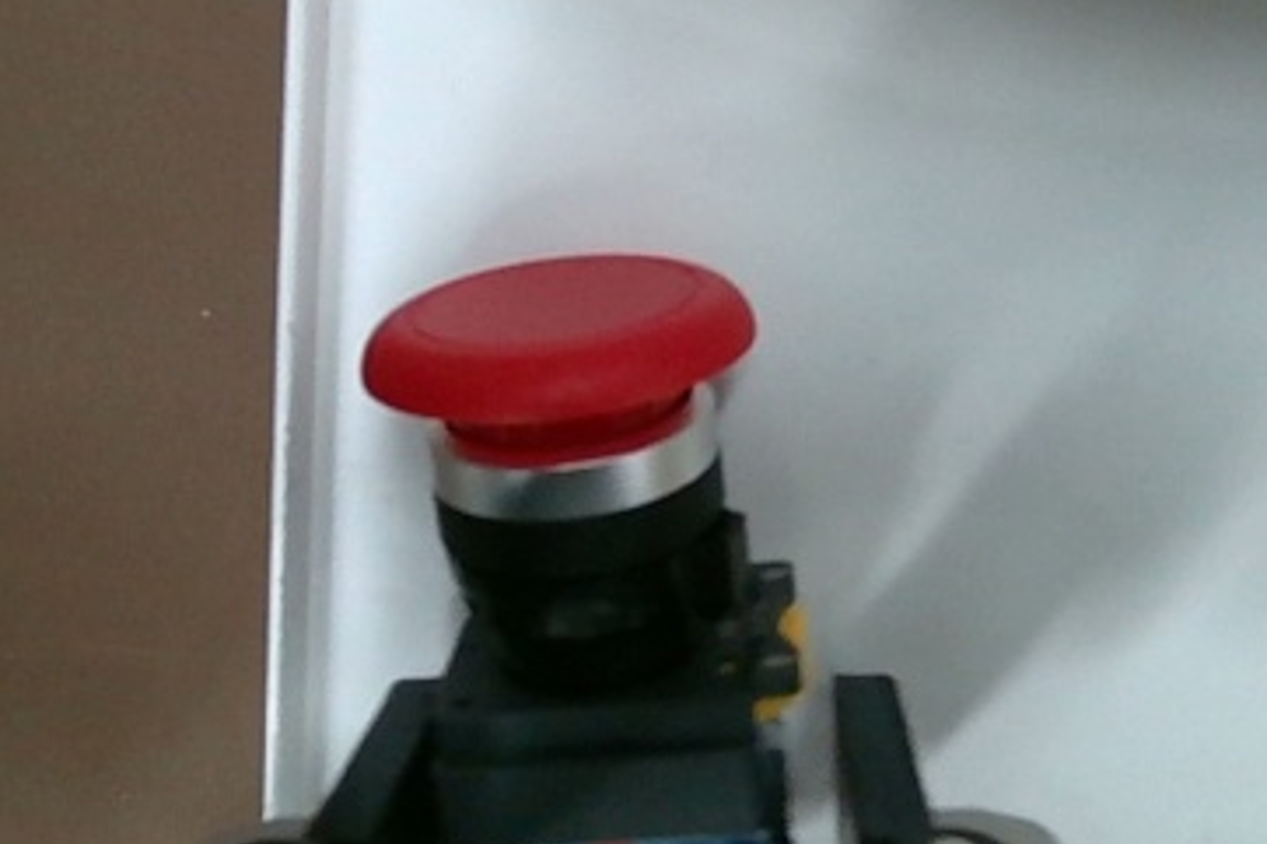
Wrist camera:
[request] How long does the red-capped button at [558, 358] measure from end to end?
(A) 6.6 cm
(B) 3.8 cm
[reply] (B) 3.8 cm
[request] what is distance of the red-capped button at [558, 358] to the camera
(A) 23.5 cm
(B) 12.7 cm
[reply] (B) 12.7 cm
